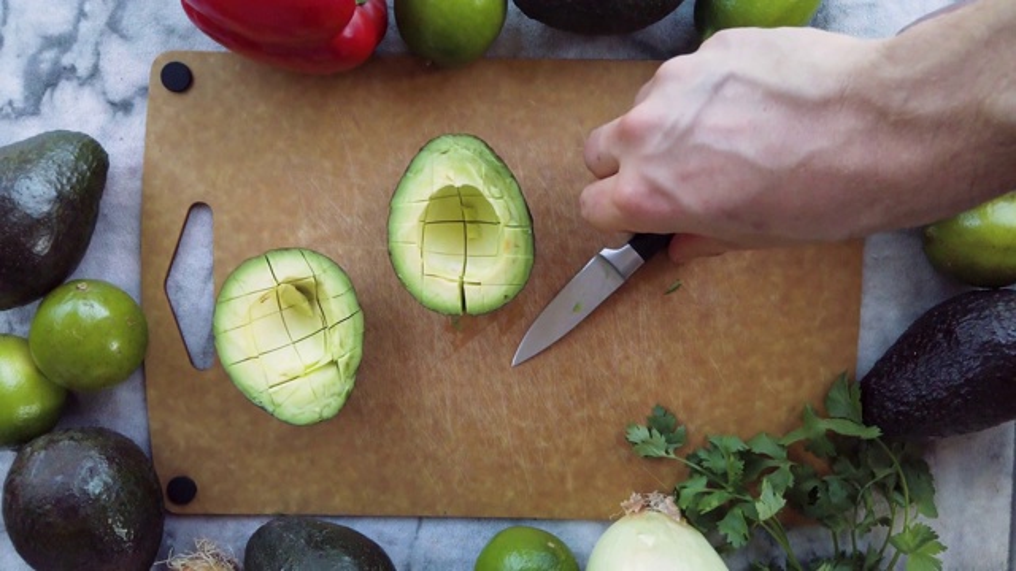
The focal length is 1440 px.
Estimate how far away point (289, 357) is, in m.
0.714
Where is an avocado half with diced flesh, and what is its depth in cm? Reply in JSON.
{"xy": [461, 229], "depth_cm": 72.5}
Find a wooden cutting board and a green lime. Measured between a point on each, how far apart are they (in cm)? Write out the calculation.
Wooden cutting board: pixel (427, 357), depth ≈ 75.6 cm
Green lime: pixel (88, 335), depth ≈ 70.6 cm
Gap across the image ≈ 16.4 cm
Depth gap = 75.6 - 70.6 = 5.0 cm
Straight-line distance = √(gap across the image² + depth gap²) = √(16.4² + 5.0²) = 17.1 cm
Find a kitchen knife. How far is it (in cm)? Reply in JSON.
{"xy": [588, 292], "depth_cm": 74.4}
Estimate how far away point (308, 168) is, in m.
0.754
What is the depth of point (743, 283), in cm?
75.5
